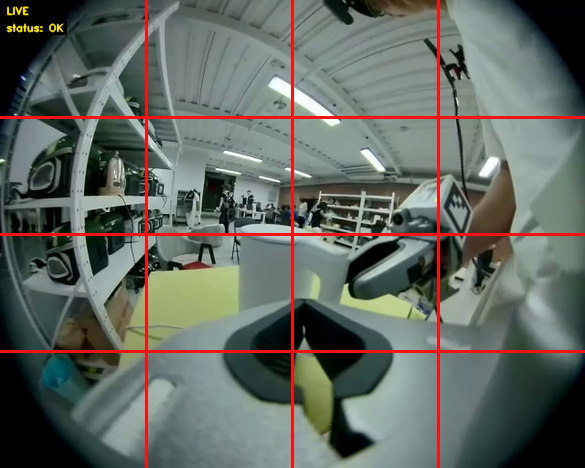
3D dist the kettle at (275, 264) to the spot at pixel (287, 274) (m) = 0.02
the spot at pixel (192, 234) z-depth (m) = 2.43
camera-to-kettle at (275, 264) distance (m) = 0.17
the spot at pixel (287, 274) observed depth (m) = 0.17
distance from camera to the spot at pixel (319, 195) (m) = 5.42
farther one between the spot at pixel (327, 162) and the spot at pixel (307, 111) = spot at pixel (327, 162)
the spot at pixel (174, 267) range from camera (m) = 0.91
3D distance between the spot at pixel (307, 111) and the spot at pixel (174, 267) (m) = 3.03
